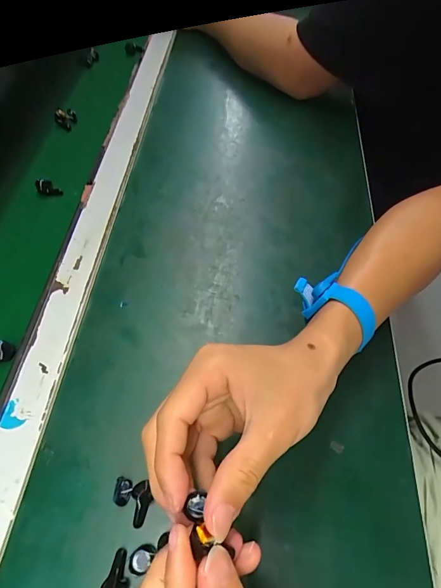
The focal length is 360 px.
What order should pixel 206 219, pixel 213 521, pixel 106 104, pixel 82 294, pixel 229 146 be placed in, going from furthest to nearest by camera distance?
1. pixel 106 104
2. pixel 229 146
3. pixel 206 219
4. pixel 82 294
5. pixel 213 521

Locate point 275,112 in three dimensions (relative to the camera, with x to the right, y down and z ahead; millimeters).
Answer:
(76, -252, 505)

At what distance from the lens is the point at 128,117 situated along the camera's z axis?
1.653 feet

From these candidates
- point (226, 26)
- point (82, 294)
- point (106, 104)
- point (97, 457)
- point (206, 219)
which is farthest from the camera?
point (226, 26)

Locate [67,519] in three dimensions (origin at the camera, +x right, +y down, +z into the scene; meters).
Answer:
(-0.112, 0.165, 0.266)

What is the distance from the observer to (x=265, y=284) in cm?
37.3

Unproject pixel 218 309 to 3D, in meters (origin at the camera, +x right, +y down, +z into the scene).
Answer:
(-0.002, 0.015, 0.356)

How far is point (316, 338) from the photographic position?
0.249m

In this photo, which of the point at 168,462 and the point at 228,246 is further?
the point at 228,246

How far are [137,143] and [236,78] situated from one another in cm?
20.7

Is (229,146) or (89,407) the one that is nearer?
(89,407)

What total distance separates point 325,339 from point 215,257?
0.175m

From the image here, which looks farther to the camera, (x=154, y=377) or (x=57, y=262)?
(x=57, y=262)

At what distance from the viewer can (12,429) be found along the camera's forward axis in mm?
298

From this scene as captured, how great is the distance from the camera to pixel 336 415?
31.5 centimetres

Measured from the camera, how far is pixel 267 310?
0.360 meters

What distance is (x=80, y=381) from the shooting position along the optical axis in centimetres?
32.0

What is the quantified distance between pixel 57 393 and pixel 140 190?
0.804 ft

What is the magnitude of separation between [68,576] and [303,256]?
333 mm

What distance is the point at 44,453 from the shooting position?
28.9 cm

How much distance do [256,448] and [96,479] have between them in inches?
6.20

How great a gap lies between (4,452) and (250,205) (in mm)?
343

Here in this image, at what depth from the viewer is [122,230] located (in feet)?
1.328
